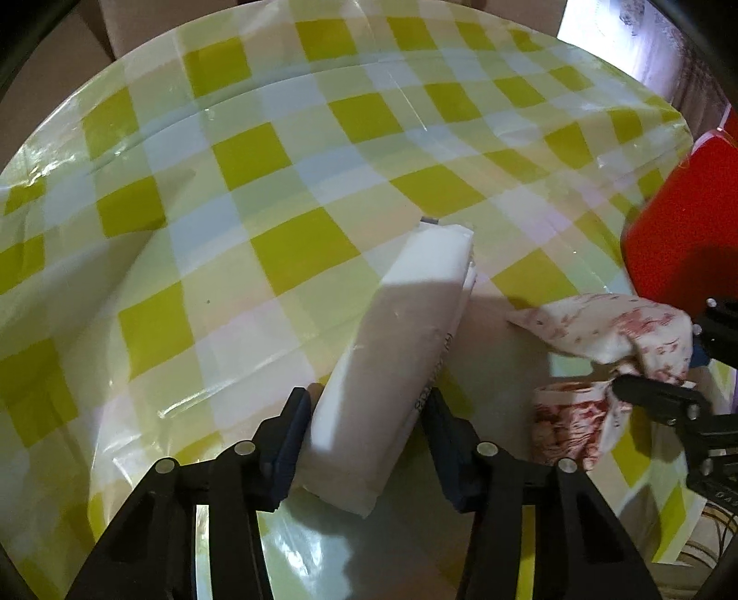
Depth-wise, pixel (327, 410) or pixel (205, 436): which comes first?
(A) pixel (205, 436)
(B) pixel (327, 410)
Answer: (B)
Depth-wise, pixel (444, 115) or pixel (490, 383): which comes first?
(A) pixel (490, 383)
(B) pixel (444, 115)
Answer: (A)
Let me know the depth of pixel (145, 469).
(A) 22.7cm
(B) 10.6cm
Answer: (B)
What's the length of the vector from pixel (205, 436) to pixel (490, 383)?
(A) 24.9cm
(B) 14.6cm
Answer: (B)
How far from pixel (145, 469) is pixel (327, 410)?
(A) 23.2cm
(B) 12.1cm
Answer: (B)
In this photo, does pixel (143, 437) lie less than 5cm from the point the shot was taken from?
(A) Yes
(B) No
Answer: (B)
